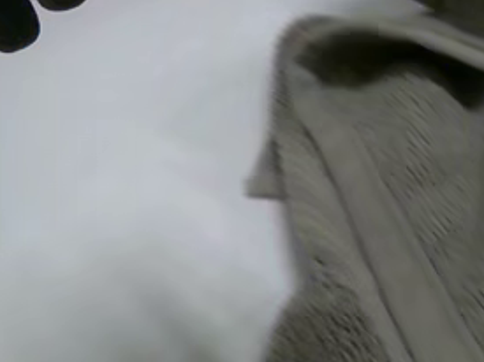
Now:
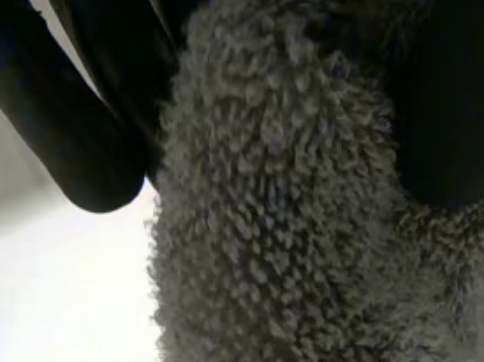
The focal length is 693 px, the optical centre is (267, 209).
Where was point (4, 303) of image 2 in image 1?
out of view
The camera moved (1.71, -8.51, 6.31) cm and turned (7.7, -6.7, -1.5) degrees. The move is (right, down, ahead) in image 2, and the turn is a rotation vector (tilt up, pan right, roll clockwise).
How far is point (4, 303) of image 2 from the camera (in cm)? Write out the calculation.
Same point in image 1: out of view, so can't triangulate
Depth ~ 48.9 cm
